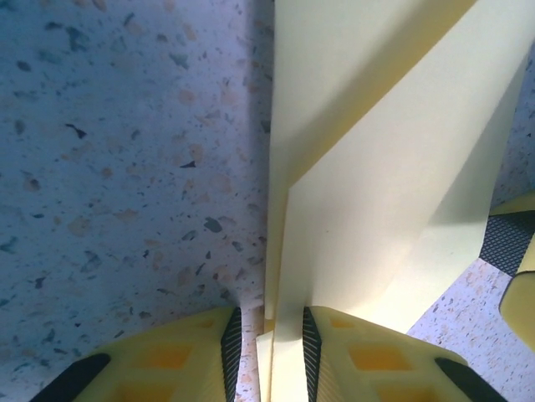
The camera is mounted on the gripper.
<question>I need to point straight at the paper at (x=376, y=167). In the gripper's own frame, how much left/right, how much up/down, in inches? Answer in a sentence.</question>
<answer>In the gripper's frame, pointing the fingers straight at the paper at (x=376, y=167) calls for a shift of 1.2 in right and 1.5 in up.</answer>
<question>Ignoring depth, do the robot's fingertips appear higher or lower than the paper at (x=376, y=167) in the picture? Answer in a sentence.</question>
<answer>In the picture, the robot's fingertips appear lower than the paper at (x=376, y=167).</answer>
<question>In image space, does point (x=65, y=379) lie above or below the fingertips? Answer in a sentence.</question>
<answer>Point (x=65, y=379) appears below the fingertips in the camera image.</answer>
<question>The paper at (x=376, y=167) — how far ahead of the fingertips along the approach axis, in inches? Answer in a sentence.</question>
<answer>The approach depth from the fingertips to the paper at (x=376, y=167) is about 0.8 in.</answer>
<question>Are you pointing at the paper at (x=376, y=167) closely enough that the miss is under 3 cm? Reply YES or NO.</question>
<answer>NO</answer>
